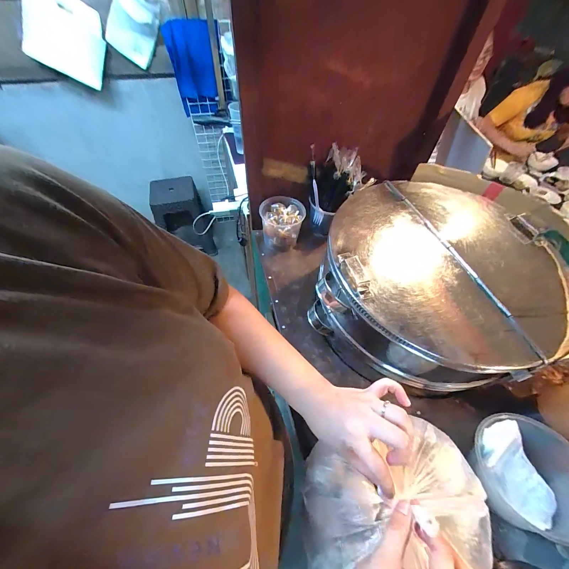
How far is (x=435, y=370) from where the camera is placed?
1.456 ft

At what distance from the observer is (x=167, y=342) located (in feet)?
0.629

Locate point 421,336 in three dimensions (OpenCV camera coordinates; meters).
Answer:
(0.187, 0.071, 0.350)

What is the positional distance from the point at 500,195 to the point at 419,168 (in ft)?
0.545

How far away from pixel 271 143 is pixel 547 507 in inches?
41.03

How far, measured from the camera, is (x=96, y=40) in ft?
3.982

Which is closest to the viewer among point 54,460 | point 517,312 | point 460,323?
point 54,460

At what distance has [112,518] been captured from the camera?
13.9 centimetres

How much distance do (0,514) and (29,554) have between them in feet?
0.073

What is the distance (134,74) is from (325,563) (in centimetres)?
214.0

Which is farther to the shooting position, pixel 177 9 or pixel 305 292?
pixel 177 9

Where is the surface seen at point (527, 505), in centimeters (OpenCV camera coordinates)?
(34.4, 31.3, 36.4)

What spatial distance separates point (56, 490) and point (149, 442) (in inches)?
1.79

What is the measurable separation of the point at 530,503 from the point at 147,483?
1.714ft

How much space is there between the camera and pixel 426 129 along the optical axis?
67.4 centimetres

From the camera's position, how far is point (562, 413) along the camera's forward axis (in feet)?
1.226

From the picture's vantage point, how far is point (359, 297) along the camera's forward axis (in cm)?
38.4

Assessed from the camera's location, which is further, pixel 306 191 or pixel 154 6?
pixel 154 6

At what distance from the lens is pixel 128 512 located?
145mm

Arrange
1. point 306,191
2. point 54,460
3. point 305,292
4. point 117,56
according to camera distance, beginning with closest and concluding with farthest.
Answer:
point 54,460 → point 305,292 → point 306,191 → point 117,56

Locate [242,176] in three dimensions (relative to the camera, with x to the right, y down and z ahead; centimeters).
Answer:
(-19.5, -49.5, 117.8)

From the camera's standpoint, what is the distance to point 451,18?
45.8cm

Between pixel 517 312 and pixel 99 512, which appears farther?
pixel 517 312
